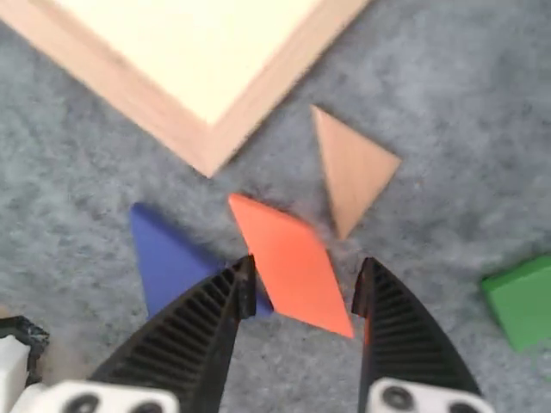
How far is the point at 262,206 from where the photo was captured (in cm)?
13.6

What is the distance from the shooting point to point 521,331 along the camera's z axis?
0.156m

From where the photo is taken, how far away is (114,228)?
0.142 meters

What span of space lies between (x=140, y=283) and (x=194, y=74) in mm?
81

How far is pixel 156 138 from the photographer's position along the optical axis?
0.121 metres

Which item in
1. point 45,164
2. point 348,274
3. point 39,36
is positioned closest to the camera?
point 39,36

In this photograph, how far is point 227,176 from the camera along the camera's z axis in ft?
0.445

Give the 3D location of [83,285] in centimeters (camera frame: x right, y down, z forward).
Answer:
(-7.3, 3.2, 15.1)

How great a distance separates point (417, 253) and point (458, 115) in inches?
2.08

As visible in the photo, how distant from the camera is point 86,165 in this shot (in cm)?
13.3

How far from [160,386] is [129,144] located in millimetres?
81

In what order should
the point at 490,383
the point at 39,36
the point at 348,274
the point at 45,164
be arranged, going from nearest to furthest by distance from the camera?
the point at 39,36, the point at 45,164, the point at 348,274, the point at 490,383

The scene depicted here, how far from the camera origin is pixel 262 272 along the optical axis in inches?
5.69

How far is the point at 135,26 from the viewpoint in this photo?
0.115 metres

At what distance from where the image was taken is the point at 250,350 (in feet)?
0.544

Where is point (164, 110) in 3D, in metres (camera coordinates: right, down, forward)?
(-0.033, -0.028, 0.122)

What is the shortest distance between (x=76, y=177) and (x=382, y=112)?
0.347 ft

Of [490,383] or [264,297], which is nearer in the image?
[264,297]

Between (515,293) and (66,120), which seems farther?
(515,293)

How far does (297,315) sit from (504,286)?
0.259 ft

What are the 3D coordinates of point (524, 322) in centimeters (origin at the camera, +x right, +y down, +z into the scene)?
(10.0, 4.7, 15.4)

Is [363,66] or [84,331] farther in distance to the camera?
[84,331]

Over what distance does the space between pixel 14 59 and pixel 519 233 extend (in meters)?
0.183
